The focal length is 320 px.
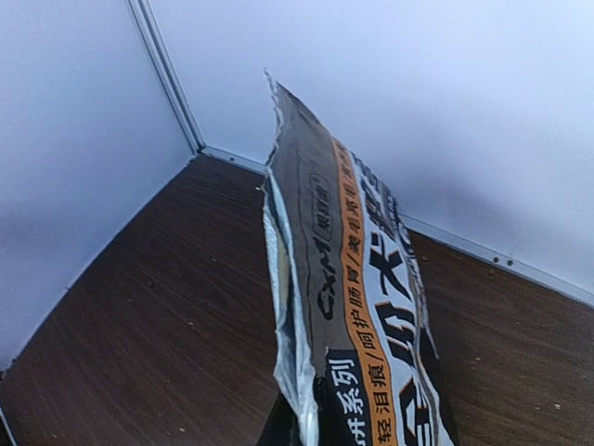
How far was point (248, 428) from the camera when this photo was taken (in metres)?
0.317

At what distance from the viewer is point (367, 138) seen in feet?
1.410

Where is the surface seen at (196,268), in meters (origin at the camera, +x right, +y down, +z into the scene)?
(-0.167, 0.075, 0.479)

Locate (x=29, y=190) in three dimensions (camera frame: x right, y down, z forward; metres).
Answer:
(-0.489, -0.054, 0.417)

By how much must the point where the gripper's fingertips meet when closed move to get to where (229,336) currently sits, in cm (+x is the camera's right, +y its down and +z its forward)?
(-9.9, 10.1, 30.7)

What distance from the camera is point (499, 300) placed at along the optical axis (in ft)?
1.197

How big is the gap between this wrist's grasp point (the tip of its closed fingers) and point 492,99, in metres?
0.336

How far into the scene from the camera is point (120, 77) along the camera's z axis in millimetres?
497

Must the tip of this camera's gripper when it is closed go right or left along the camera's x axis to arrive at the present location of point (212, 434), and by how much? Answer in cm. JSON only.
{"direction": "left", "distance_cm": 11.1}

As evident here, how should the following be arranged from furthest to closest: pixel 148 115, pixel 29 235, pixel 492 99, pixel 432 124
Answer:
pixel 148 115
pixel 29 235
pixel 432 124
pixel 492 99

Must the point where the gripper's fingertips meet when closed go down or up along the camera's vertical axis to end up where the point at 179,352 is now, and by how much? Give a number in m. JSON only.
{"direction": "down", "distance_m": 0.128}

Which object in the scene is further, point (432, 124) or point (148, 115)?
point (148, 115)

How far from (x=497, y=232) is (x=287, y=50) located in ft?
1.294

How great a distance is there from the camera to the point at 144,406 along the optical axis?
0.342 metres

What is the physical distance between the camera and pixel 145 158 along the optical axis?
2.033 feet

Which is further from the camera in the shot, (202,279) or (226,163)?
(226,163)

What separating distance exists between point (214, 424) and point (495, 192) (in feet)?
1.514

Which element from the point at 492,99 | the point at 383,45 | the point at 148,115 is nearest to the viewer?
the point at 492,99

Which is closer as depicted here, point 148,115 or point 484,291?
point 484,291

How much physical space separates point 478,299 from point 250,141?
483 millimetres

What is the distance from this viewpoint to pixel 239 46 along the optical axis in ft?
1.417

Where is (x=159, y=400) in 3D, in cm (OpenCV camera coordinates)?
(-19.1, 24.1, 34.6)

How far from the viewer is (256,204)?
0.547 m

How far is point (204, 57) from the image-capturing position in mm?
487

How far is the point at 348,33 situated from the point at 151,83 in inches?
17.31

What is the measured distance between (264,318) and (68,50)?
0.558 meters

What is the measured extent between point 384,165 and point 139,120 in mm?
493
